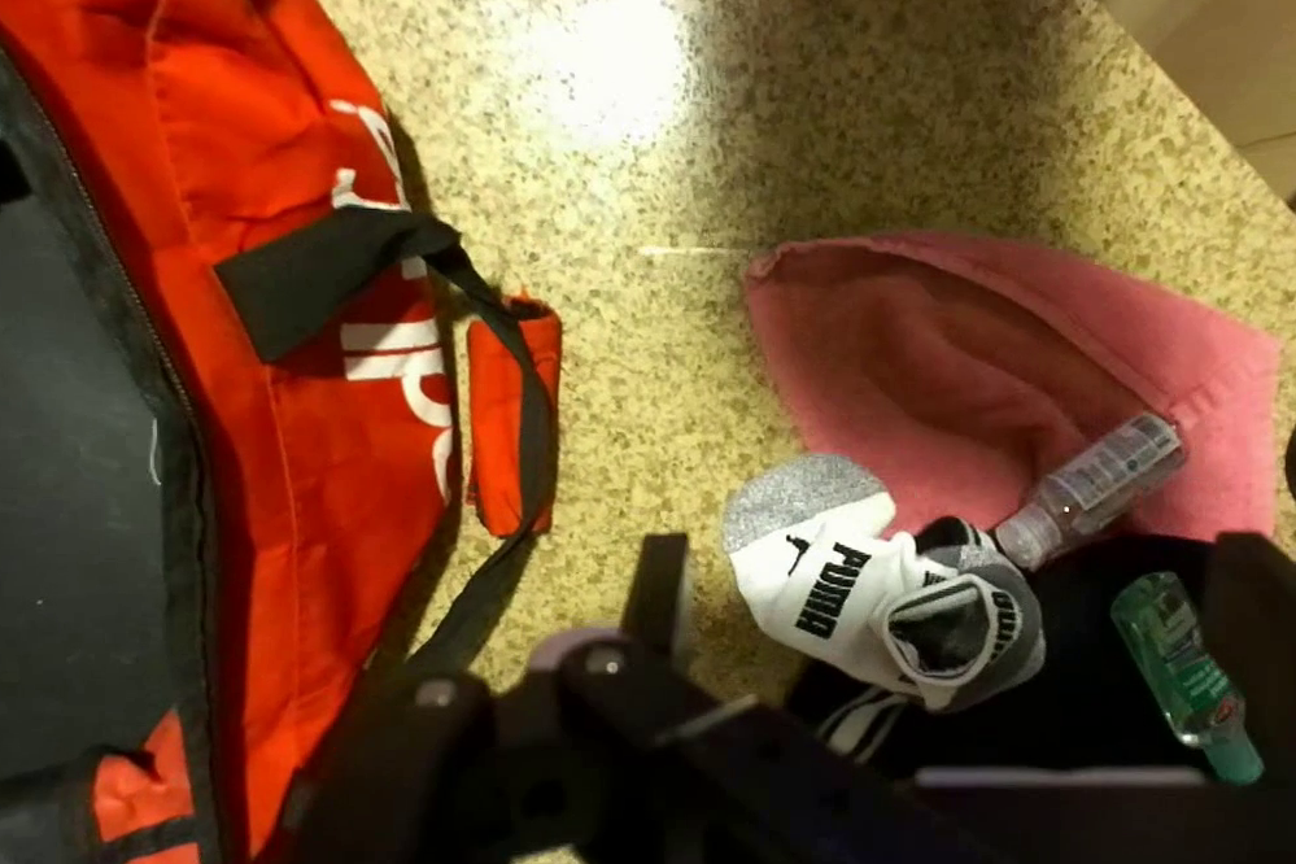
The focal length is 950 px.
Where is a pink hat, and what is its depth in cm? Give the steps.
Location: (968, 352)
Edges: (771, 375), (1274, 393)
Size in pixels = sqrt((1274 - 771)^2 + (393 - 375)^2) = 503 px
Physical size ≈ 25.3 cm
Depth = focal length * physical size / size in pixels = 950 * 25.3 / 503 = 47.8 cm
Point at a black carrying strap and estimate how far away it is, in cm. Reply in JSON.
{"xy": [293, 276], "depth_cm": 32.0}
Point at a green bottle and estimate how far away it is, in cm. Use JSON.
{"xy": [1152, 611], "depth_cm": 45.1}
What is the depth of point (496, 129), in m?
0.428
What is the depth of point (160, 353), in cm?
28.5
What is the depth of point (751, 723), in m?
0.095
